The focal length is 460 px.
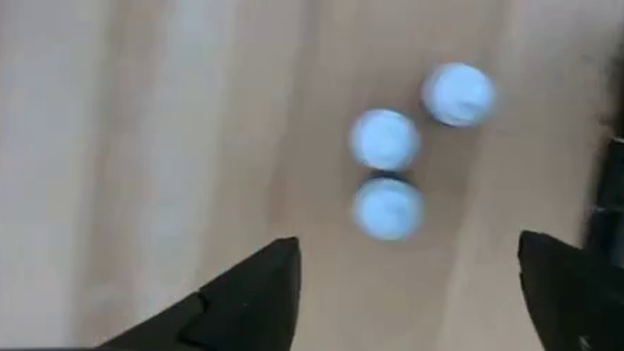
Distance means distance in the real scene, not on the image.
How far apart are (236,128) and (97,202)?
5.9cm

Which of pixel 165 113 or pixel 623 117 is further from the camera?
pixel 165 113

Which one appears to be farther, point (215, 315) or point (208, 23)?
point (208, 23)

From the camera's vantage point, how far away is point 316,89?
0.162 meters

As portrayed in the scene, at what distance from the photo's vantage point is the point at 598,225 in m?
0.159

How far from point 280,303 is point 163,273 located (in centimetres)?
10.2

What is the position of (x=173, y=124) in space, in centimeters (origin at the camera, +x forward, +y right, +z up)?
(16.9, -4.9, 1.8)

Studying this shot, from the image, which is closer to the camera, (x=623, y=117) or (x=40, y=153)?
(x=623, y=117)

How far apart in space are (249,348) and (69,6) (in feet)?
0.478

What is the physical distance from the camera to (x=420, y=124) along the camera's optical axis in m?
0.160

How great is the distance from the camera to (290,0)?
158 mm

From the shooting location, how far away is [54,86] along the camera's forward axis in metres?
0.171

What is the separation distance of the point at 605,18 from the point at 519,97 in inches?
1.58

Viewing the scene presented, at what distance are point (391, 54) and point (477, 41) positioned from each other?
30 millimetres

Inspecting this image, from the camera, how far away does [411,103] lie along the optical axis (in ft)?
0.521

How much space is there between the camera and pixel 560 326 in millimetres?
84

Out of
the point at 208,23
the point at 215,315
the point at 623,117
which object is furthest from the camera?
the point at 208,23

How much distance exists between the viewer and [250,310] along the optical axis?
0.245 ft

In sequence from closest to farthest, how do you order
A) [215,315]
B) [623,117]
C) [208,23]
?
1. [215,315]
2. [623,117]
3. [208,23]

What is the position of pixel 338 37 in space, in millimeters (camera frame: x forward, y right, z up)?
(158, 9, 48)

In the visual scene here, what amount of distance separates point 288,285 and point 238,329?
26mm

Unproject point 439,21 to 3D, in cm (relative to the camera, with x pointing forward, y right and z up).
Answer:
(15.3, 4.4, 5.4)

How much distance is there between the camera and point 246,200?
171 millimetres
